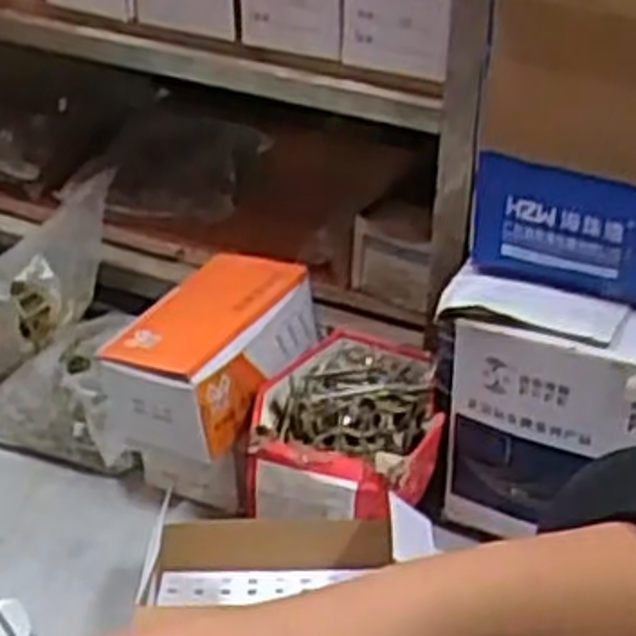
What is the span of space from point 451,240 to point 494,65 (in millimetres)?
239

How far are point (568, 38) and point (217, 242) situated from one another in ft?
1.735

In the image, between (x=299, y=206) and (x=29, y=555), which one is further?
(x=299, y=206)

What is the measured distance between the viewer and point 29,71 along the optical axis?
1.191 meters

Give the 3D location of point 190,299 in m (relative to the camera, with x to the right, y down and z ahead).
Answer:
(-0.110, -0.015, 0.999)

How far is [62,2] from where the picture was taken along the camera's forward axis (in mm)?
1052

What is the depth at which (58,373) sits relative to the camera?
1.071 m

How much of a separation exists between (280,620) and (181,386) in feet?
2.154

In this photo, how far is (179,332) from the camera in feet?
3.146

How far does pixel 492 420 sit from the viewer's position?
90.7cm

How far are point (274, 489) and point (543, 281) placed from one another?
269 mm

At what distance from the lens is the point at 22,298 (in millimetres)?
1158

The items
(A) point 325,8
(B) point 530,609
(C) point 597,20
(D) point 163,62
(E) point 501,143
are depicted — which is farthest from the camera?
(D) point 163,62

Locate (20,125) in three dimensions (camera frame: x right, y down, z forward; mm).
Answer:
(-306, -196, 1217)

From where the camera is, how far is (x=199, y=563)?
0.917 metres

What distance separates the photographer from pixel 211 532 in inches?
35.81

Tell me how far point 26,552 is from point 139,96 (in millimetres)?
570

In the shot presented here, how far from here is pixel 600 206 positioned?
0.815 meters

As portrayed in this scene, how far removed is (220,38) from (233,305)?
8.73 inches

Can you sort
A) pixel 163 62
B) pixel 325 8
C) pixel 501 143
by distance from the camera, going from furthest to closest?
pixel 163 62
pixel 325 8
pixel 501 143

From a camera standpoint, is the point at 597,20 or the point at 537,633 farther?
the point at 597,20

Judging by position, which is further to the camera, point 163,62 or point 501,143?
point 163,62

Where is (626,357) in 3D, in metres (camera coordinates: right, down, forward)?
(0.220, 0.029, 0.817)
